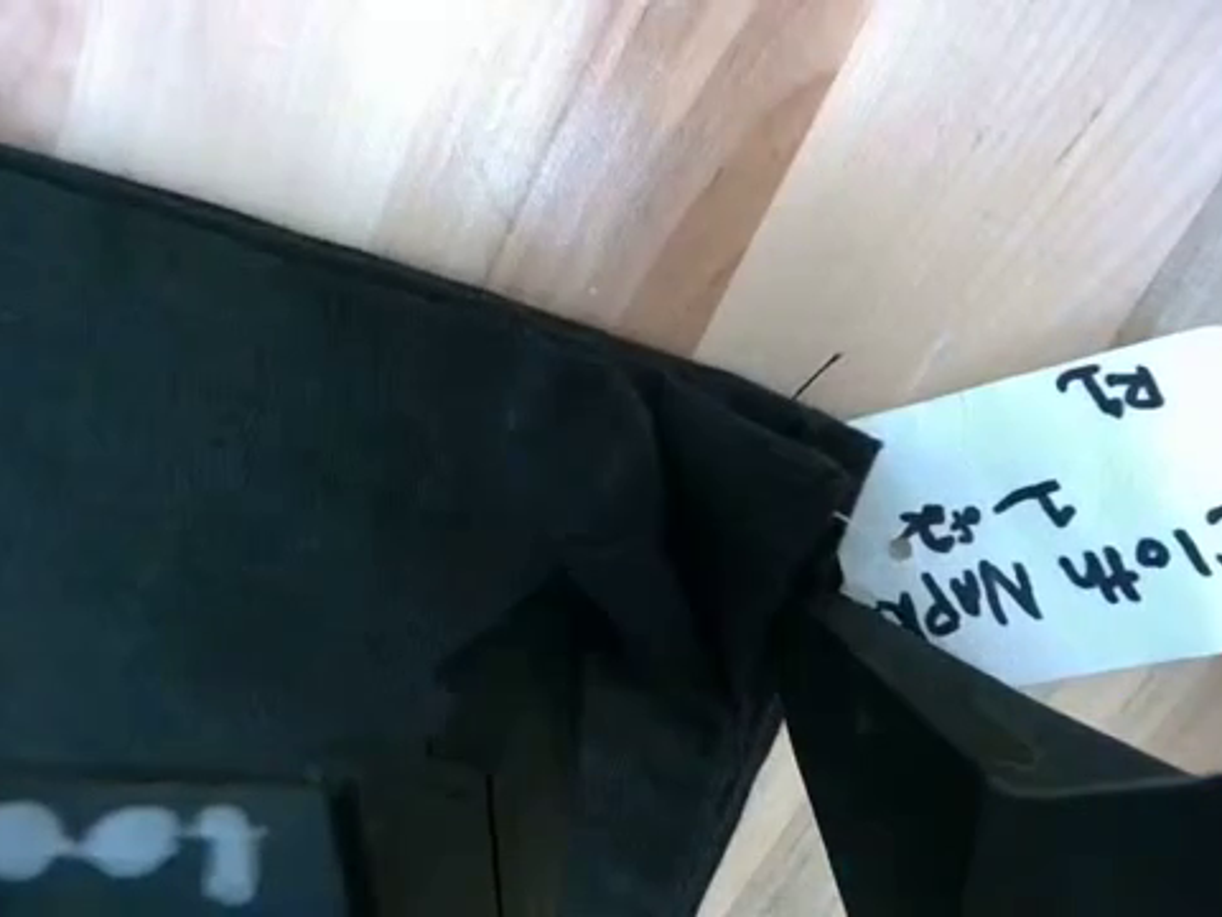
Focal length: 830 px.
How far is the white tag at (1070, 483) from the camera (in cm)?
10.1
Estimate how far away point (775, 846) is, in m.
0.12
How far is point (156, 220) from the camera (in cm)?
10.1
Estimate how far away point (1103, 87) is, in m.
0.09
